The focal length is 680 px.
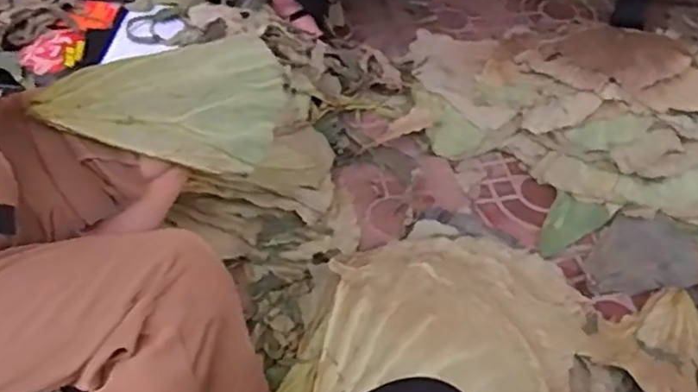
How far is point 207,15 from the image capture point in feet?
5.466

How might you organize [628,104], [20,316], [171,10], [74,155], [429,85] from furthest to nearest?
[171,10]
[429,85]
[628,104]
[74,155]
[20,316]

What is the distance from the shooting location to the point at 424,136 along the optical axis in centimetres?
146.2

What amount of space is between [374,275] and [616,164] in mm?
610

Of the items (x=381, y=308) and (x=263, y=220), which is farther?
(x=263, y=220)

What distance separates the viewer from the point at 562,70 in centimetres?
150.5

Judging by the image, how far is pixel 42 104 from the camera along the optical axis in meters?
0.862

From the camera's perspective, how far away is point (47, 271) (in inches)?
28.83

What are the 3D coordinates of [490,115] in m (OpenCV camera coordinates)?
(0.309, -0.176, 1.470)

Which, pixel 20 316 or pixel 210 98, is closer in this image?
pixel 20 316

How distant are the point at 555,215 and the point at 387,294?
18.47 inches

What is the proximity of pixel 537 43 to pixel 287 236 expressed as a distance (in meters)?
0.829

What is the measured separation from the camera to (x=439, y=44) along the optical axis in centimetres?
171.1

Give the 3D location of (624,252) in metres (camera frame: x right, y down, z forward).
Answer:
(0.519, 0.107, 1.249)

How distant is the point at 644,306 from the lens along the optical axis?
1.160 m

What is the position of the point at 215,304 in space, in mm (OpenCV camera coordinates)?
(-142, 117, 753)

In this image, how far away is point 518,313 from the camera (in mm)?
1007

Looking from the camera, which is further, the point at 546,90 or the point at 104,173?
the point at 546,90

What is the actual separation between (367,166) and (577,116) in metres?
0.462

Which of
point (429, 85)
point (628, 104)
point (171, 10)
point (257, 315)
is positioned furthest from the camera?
point (171, 10)

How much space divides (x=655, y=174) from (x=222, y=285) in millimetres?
982

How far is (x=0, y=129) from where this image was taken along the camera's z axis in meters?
0.840

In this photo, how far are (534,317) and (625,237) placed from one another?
36.9 cm
